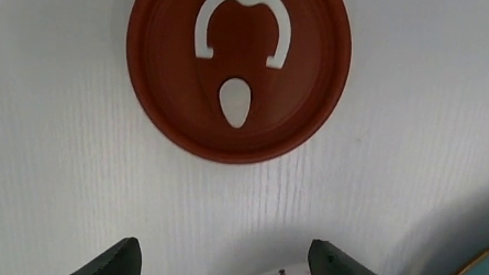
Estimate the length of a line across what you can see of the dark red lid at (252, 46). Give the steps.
Actual size ≈ 11.1 cm
Edge pixels: (128, 46), (351, 46)
Size in pixels = 351 − 128 = 223 px
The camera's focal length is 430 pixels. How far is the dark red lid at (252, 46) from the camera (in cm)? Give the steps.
Depth = focal length × actual size / size in pixels = 430 × 11.1 / 223 = 21.4 cm
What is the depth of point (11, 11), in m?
0.217
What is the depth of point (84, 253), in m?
0.269
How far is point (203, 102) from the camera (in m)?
0.223
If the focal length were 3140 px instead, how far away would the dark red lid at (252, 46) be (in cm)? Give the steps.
Depth = focal length × actual size / size in pixels = 3140 × 11.1 / 223 = 156.3 cm
